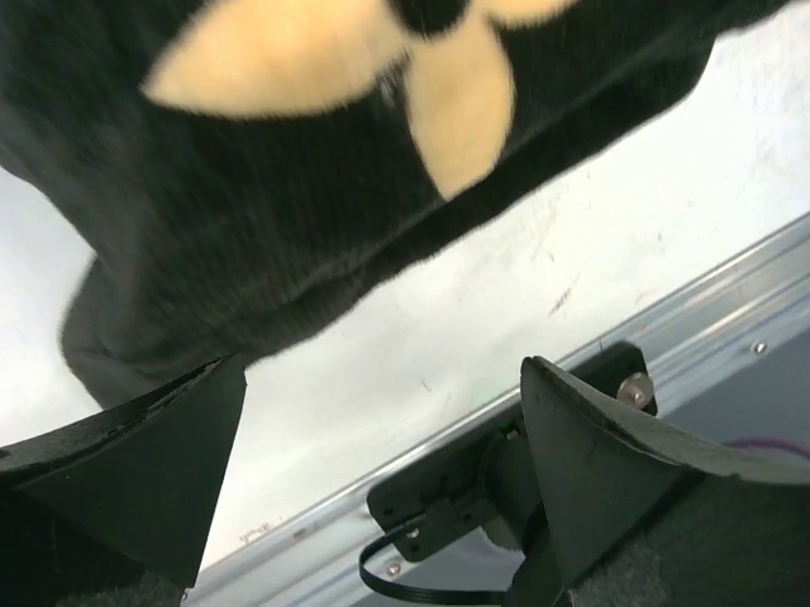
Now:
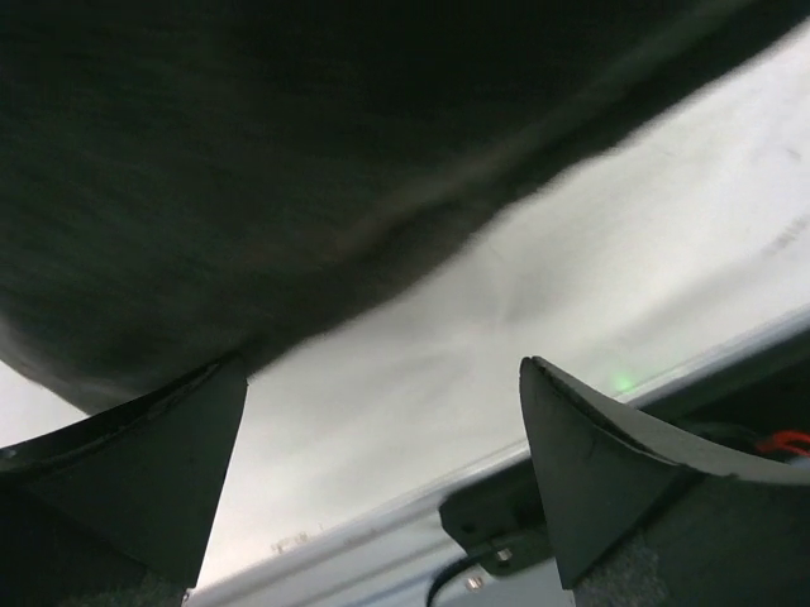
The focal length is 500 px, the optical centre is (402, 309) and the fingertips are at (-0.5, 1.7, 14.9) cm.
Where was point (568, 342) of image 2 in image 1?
[444, 366]
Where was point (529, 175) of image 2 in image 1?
[407, 253]
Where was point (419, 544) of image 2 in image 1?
[352, 534]
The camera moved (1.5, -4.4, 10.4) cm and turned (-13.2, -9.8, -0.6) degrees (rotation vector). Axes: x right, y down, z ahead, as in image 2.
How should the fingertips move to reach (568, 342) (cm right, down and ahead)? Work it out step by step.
In image 1: (444, 366)
Lens distortion: small
With the camera's turn undone = (444, 366) rotated by (13.2, 9.8, 0.6) degrees = (533, 251)
Shift in y = 251 − 342 = -91 px
Pixels from centre = 251 − 309 = -58 px
Depth = (focal length × move down − pixels from centre × move ahead) ÷ shift = (500 × (-4.4) − (-58) × 10.4) ÷ (-91) = (-2200 − (-603.2)) ÷ (-91) = -1596.8 ÷ (-91) = 17.5 cm
Right of the camera = (x − centre x) × depth ÷ focal length = (568 − 402) × 17.5 ÷ 500 = 5.8 cm
Down from the camera = (y − centre y) × depth ÷ focal length = (342 − 309) × 17.5 ÷ 500 = 1.2 cm
Offset = (right, down, depth) − fingertips = (5.8, 1.2, 17.5) − (-0.5, 1.7, 14.9) = (6.3, -0.5, 2.6) cm
Between the fingers? no
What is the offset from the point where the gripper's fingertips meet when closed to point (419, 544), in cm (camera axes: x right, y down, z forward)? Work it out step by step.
In image 1: (352, 534)
Lens distortion: small
With the camera's turn undone = (352, 534) rotated by (13.2, 9.8, 0.6) degrees = (437, 406)
Shift in y = 406 − 544 = -138 px
Pixels from centre = 406 − 309 = 97 px
Depth = (focal length × move down − pixels from centre × move ahead) ÷ shift = (500 × (-4.4) − 97 × 10.4) ÷ (-138) = (-2200 − 1008.8) ÷ (-138) = -3208.8 ÷ (-138) = 23.3 cm
Right of the camera = (x − centre x) × depth ÷ focal length = (419 − 402) × 23.3 ÷ 500 = 0.8 cm
Down from the camera = (y − centre y) × depth ÷ focal length = (544 − 309) × 23.3 ÷ 500 = 11.0 cm
Offset = (right, down, depth) − fingertips = (0.8, 11.0, 23.3) − (-0.5, 1.7, 14.9) = (1.3, 9.3, 8.4) cm
Between the fingers? no
